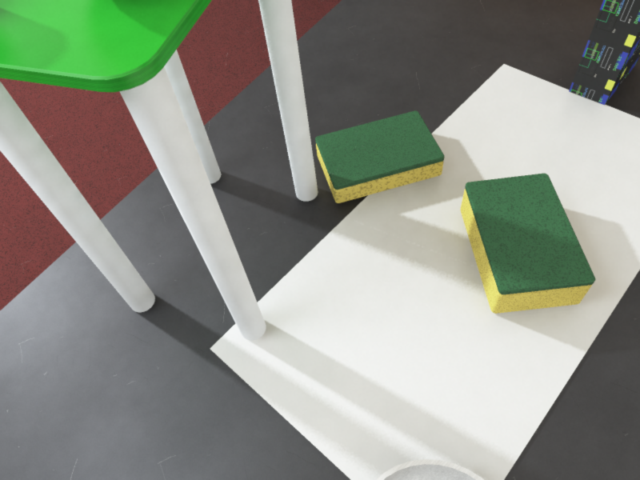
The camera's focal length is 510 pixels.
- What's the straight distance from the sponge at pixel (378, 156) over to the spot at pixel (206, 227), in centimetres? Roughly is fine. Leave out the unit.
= 24
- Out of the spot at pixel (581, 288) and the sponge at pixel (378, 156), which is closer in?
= spot at pixel (581, 288)
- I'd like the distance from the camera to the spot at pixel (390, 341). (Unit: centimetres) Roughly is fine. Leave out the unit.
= 41
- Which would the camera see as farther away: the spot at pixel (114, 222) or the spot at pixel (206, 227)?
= spot at pixel (114, 222)
